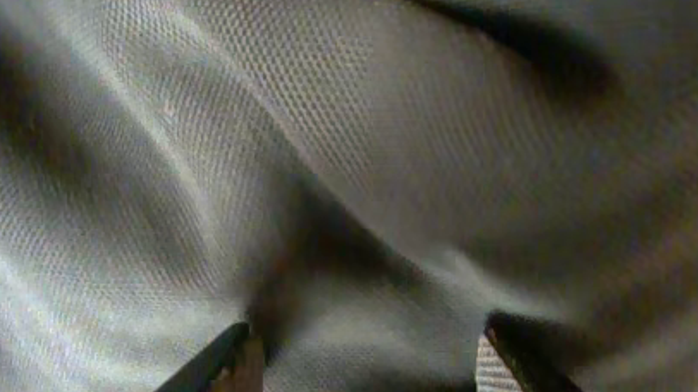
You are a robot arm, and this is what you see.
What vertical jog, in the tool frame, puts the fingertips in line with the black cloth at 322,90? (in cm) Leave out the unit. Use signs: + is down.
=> -4.5
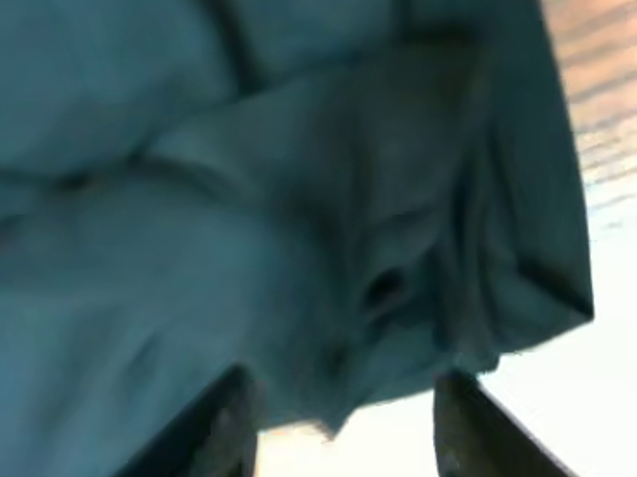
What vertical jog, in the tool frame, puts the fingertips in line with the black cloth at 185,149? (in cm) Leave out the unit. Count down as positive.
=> -1.4
